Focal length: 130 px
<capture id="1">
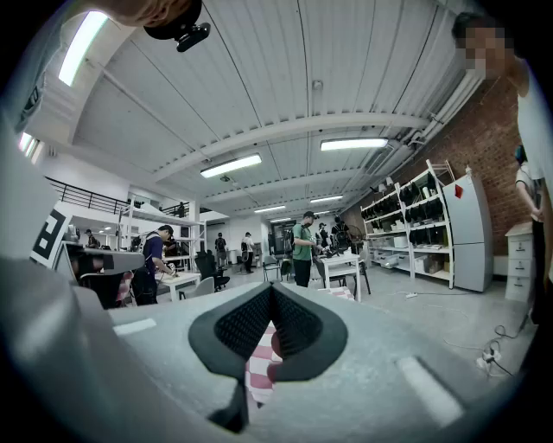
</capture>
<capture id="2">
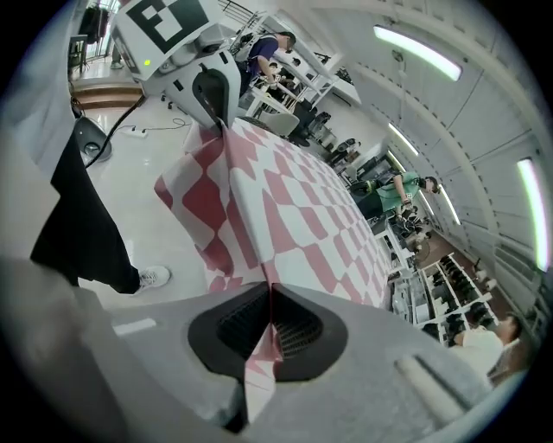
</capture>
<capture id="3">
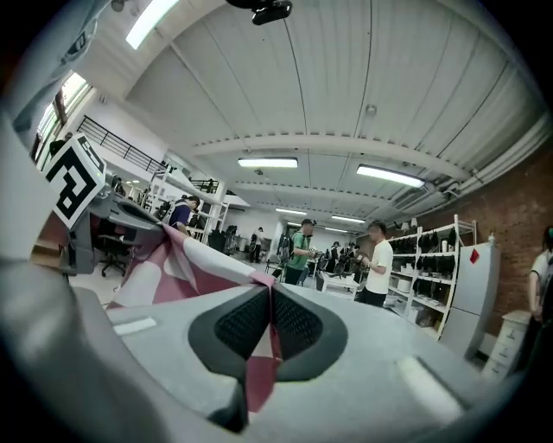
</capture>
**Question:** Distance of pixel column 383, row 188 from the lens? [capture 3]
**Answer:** 2.47m

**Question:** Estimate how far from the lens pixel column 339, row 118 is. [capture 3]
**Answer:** 1.37m

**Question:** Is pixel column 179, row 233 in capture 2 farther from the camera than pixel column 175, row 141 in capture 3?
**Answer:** no

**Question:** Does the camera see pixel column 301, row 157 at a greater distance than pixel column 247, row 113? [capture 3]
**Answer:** yes

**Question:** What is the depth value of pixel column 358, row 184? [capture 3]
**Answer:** 2.71m

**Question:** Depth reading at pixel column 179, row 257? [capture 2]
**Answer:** 0.70m

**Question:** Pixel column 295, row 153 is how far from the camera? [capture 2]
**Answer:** 0.45m

